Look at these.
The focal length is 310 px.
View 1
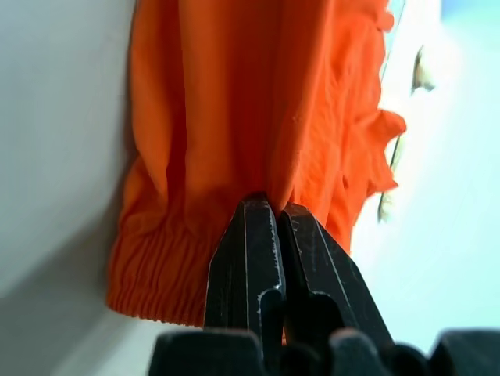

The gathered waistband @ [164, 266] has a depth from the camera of 9.6 cm.
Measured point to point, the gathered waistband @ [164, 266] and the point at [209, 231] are 1.7 cm apart.
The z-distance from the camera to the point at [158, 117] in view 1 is 9.1 cm.
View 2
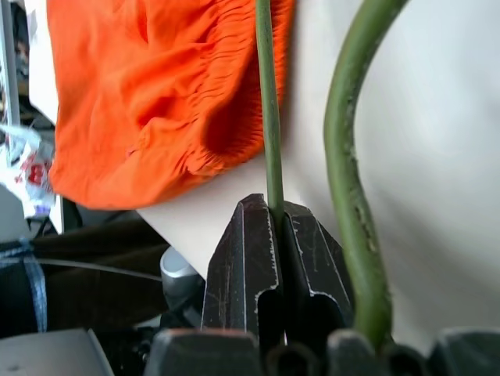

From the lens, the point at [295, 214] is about 7.5 cm away.
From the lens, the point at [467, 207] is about 8.5 cm away.
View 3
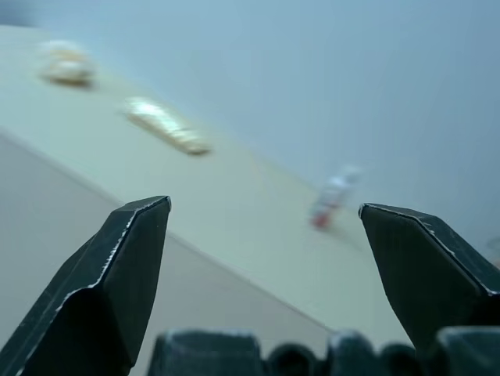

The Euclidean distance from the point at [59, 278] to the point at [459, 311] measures 7.9 cm.
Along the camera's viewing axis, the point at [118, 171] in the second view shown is 20.3 cm out.
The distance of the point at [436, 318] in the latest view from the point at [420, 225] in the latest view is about 2.1 cm.
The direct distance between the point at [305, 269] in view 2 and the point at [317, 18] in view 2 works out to 8.9 cm.
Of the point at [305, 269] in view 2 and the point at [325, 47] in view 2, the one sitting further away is the point at [325, 47] in view 2.
